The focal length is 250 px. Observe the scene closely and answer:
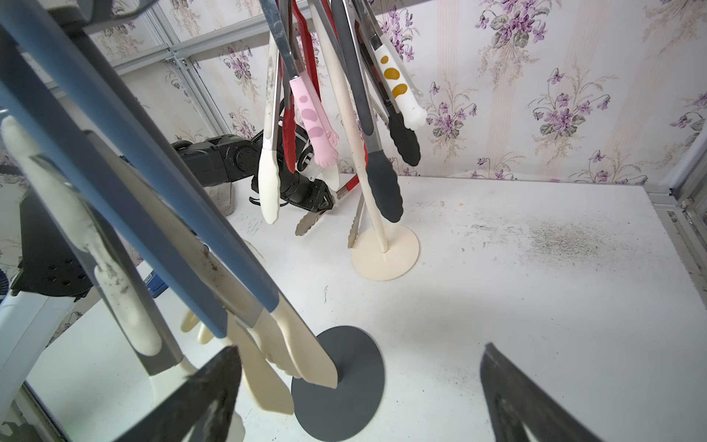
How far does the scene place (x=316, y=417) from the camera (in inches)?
13.20

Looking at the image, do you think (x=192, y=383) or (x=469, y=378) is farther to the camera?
(x=469, y=378)

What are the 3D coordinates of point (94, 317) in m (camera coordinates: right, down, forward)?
(-0.609, 0.212, 0.576)

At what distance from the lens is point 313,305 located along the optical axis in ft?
1.496

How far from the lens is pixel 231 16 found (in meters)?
0.627

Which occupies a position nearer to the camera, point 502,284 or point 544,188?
point 502,284

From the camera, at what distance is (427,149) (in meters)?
0.656

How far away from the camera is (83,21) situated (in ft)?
0.287

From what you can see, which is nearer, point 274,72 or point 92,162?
point 92,162

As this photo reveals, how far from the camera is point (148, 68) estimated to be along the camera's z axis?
2.303 ft

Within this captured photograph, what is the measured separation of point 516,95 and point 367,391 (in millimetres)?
583

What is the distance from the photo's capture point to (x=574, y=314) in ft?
1.145

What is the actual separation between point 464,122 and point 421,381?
1.674 ft

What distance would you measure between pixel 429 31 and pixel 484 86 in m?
0.155

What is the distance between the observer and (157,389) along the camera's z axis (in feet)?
0.476

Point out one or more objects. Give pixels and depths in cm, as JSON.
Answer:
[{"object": "cream-white rack", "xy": [387, 253], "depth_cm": 49.7}]

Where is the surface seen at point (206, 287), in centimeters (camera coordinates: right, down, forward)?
(-8.4, 3.6, 13.9)

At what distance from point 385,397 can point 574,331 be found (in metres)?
0.267
